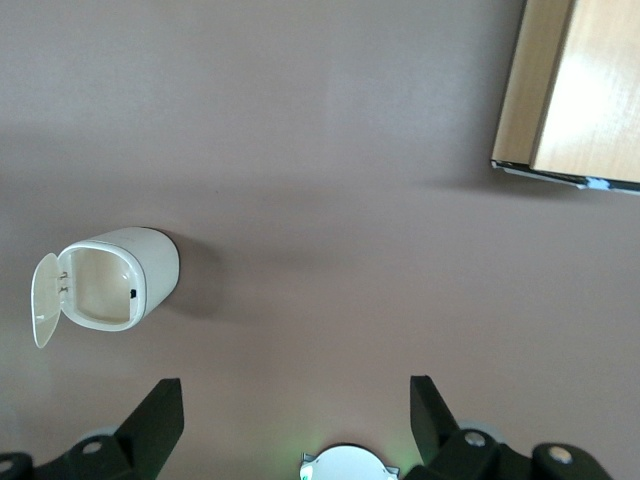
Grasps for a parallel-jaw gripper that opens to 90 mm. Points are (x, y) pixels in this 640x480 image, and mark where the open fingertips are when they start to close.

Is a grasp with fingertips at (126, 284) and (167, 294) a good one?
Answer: Yes

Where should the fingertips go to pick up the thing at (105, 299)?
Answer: [[26, 320], [73, 331]]

